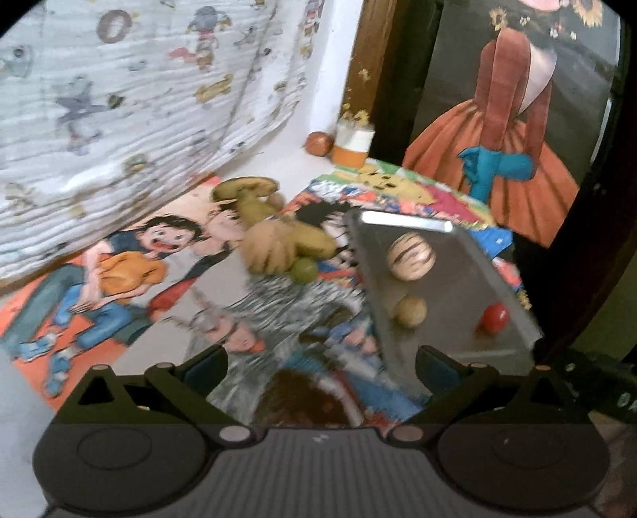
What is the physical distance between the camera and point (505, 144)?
27.81 inches

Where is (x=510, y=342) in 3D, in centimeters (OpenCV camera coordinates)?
(20.6, 7.2, 26.9)

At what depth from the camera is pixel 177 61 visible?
0.224 metres

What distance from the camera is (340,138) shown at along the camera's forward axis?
59.7 centimetres

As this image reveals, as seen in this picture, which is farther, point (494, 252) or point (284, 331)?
point (494, 252)

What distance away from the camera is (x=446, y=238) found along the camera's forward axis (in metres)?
0.424

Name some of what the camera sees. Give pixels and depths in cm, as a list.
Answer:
- small brown fruit (409, 312): 25.8 cm
- red tomato (494, 317): 26.5 cm
- green fruit (305, 270): 28.1 cm
- striped melon (409, 257): 30.1 cm
- metal tray (402, 218): 43.5 cm

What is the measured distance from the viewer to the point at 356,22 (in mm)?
515

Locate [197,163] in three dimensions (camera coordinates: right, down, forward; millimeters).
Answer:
(-163, -149, 347)

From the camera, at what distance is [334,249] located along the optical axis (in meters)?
0.298

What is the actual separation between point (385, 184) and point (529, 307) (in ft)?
1.267

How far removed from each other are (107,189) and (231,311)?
0.176 meters

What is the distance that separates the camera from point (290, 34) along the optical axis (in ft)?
1.252

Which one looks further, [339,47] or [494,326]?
[339,47]

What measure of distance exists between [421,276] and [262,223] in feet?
0.581

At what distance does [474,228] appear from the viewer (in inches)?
17.88

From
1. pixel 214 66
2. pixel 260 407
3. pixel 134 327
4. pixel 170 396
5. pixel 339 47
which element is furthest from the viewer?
pixel 339 47

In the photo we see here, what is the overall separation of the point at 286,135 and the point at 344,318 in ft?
1.635
